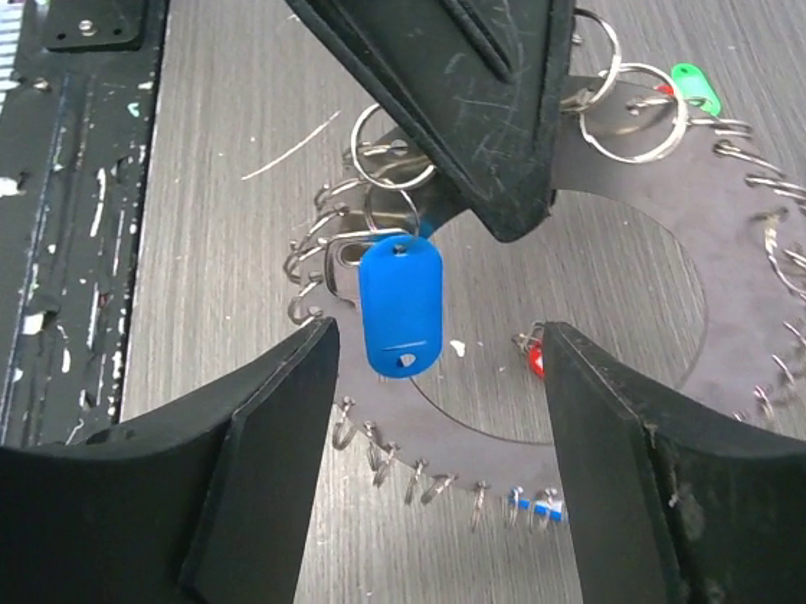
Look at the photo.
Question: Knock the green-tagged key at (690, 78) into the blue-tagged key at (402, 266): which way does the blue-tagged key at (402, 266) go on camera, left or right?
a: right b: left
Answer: b: left

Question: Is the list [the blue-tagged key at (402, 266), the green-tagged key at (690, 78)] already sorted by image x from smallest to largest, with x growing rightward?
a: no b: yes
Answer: b: yes

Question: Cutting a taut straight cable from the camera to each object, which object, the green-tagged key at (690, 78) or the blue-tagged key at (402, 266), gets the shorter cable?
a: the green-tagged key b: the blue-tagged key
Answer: b: the blue-tagged key

